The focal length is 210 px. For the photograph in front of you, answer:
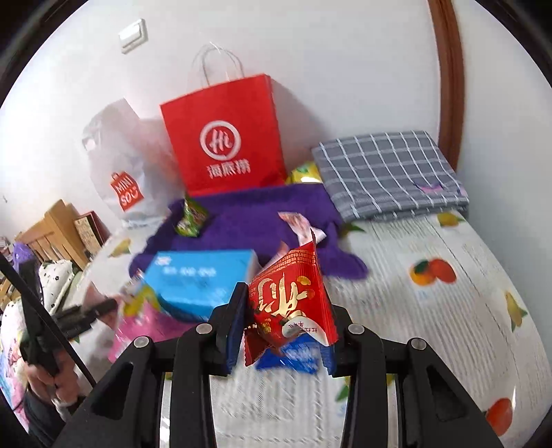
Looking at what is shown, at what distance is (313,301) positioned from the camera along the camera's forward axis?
0.078 metres

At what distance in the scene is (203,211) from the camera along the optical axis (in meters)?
0.418

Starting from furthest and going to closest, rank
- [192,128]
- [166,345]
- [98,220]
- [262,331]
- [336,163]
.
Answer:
[98,220] > [336,163] > [192,128] > [262,331] > [166,345]

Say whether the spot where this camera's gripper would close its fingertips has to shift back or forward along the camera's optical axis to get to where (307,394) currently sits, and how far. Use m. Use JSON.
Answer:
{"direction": "forward", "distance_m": 0.031}

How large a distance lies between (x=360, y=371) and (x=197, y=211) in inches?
16.09

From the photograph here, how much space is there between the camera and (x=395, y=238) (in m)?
0.314

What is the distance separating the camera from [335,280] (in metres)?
0.271

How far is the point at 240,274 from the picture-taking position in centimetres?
22.5

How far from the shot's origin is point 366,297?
0.794 ft

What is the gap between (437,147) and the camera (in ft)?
1.340

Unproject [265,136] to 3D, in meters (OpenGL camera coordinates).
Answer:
(-0.028, 0.190, -0.382)

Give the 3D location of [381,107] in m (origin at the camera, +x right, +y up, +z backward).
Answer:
(0.251, 0.316, -0.414)

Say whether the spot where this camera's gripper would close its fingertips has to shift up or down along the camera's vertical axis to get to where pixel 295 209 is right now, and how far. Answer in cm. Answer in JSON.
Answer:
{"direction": "up", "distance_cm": 8.7}

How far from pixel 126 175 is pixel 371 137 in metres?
0.588

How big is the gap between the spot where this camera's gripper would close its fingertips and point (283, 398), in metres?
0.126

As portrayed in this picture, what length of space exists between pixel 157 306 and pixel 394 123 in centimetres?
61.4

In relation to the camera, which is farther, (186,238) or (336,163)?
(336,163)

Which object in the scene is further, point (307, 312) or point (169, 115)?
point (169, 115)

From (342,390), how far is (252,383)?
0.297 feet

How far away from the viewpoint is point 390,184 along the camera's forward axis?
0.384 meters

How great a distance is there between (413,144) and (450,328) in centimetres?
43.6

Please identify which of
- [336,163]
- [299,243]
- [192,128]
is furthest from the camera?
[336,163]

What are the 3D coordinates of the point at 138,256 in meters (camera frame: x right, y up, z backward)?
(-0.249, -0.038, -0.312)

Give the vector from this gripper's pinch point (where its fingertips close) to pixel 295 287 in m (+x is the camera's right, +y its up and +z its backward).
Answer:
(0.005, 0.015, 0.044)

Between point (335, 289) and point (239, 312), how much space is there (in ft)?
0.636

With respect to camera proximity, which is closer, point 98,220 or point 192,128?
point 192,128

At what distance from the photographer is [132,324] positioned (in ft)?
0.567
